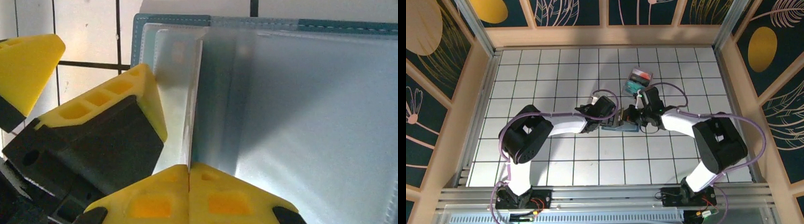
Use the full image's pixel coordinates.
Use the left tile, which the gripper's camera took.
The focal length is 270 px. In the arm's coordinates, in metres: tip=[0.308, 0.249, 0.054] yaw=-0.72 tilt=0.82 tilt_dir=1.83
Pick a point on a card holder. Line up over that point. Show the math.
Card holder: pixel (290, 106)
Spot straight below the gripper: (247, 150)
Offset right in the picture: about 0.021 m
Offset up in the picture: about 0.022 m
Picture right, in the arm's axes = (cos(yaw), sin(yaw)) = (cos(-0.72), sin(-0.72)) = (0.752, -0.659)
Picture up, in the arm's axes = (-sin(yaw), cos(yaw)) = (0.659, 0.752)
Move = offset right * picture right + offset up * picture up = 0.021 * (0.752, -0.659) + 0.022 * (0.659, 0.752) = (0.030, 0.003) m
Goal = tip + move = (0.308, 0.249) + (0.030, 0.003) = (0.338, 0.252) m
Length of the move = sqrt(0.030^2 + 0.003^2) = 0.030 m
Already lined up (within 0.02 m)? 0.030 >= 0.02, so no
